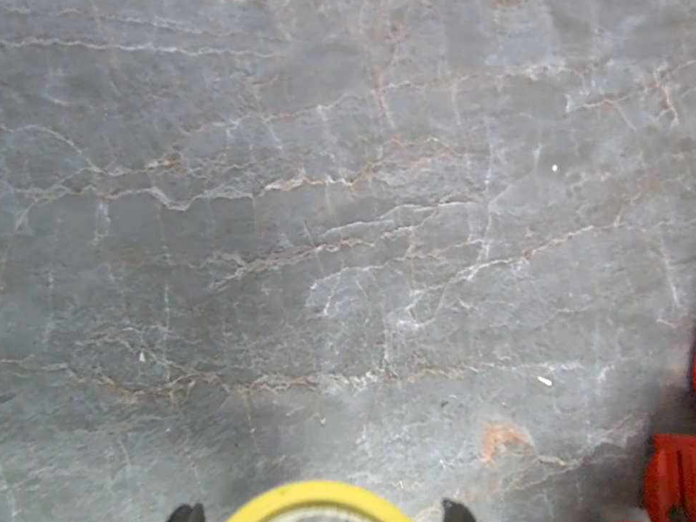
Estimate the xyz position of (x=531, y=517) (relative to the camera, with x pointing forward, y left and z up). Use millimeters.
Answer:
(175, -63, -83)

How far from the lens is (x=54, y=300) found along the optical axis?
5.31 inches

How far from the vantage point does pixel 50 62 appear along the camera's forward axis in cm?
13.5

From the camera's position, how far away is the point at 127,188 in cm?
14.1

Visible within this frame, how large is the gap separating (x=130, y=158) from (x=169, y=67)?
2.9cm

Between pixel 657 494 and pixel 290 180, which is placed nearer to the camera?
pixel 290 180

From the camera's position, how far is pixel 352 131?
0.525ft

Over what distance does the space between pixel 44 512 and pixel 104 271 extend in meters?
0.065

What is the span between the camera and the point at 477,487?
6.67 inches

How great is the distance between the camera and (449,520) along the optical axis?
0.291ft

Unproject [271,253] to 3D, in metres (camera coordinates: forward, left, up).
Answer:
(0.152, 0.025, 0.002)

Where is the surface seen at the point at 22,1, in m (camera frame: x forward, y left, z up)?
(0.134, 0.095, 0.071)

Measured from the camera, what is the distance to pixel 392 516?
8.7cm

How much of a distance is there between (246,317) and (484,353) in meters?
0.083

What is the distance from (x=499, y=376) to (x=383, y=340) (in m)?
0.044

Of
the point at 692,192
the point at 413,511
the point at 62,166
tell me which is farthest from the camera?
the point at 692,192

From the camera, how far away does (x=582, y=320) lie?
0.182m

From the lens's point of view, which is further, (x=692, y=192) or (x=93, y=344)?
(x=692, y=192)

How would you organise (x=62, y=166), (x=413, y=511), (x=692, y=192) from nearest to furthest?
(x=62, y=166) → (x=413, y=511) → (x=692, y=192)

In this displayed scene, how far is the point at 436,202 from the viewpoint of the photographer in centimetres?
16.7

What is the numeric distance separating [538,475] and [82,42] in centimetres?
19.9

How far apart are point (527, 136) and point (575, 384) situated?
3.37 inches

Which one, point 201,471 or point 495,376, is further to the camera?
point 495,376
